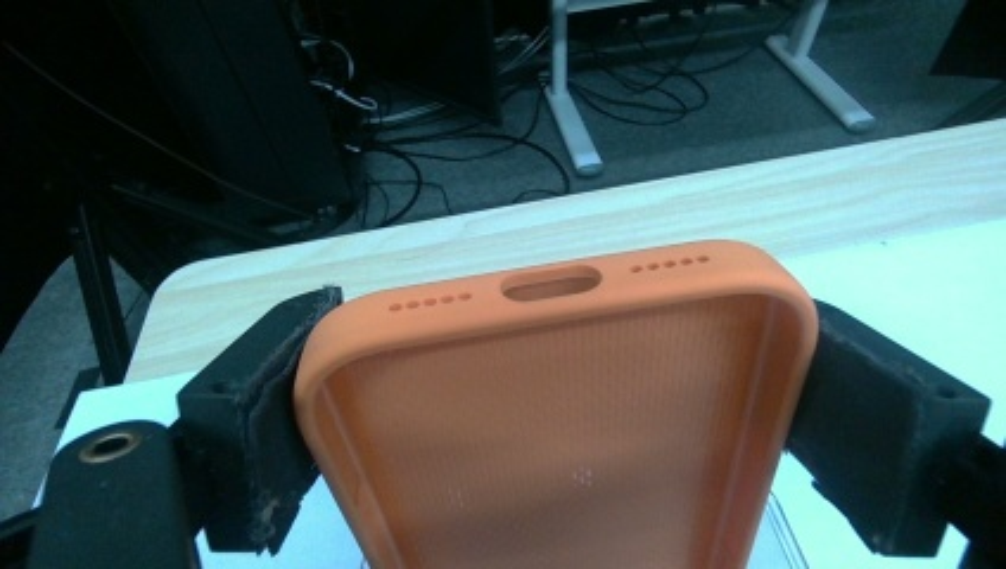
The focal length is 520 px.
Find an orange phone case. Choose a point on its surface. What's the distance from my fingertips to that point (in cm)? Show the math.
Where the fingertips would meet: pixel (546, 318), depth ≈ 11.4 cm
Orange phone case: pixel (546, 406), depth ≈ 8.2 cm
Forward = object depth − fingertip depth = 8.2 − 11.4 = -3.2 cm
Right of the fingertips ≈ -0.3 cm
Down from the fingertips ≈ 1.2 cm
Total distance = √(forward² + right² + down²) = √((-3.2)² + (-0.3)² + 1.2²) = 3.4 cm
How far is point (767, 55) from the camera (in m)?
1.57
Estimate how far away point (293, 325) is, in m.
0.08
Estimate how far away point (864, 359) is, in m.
0.07
